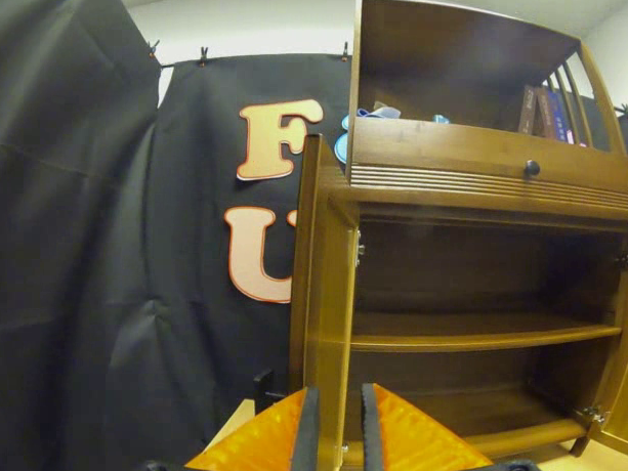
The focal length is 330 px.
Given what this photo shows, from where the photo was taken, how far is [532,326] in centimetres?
53.1

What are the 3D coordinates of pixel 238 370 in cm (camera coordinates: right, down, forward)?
(-26.1, 51.0, 99.6)

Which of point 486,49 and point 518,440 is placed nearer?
point 518,440

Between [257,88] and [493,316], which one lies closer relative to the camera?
[493,316]

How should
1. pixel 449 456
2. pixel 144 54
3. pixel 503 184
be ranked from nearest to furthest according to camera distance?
pixel 449 456
pixel 503 184
pixel 144 54

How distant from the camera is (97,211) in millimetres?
779

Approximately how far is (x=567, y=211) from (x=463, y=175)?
19.5 centimetres

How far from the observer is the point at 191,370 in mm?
972

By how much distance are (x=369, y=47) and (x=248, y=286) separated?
879 mm

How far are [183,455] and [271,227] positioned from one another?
99.0 cm

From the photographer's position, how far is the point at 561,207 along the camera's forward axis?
410 mm

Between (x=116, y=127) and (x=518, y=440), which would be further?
(x=116, y=127)

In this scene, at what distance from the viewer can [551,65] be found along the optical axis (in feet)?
2.044

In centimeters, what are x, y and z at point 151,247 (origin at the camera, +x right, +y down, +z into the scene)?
(-53.7, 4.2, 98.5)

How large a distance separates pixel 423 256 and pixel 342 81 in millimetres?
735

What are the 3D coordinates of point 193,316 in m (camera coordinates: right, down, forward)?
(-0.407, 0.306, 1.013)

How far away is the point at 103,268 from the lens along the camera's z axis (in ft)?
2.629

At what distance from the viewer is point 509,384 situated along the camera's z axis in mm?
742

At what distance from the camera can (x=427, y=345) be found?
0.443 meters

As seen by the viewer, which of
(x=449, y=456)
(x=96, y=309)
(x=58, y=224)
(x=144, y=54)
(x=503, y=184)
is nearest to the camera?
(x=449, y=456)

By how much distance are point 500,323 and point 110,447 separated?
111.2 cm

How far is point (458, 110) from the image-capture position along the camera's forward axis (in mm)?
857

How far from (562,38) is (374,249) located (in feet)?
2.810
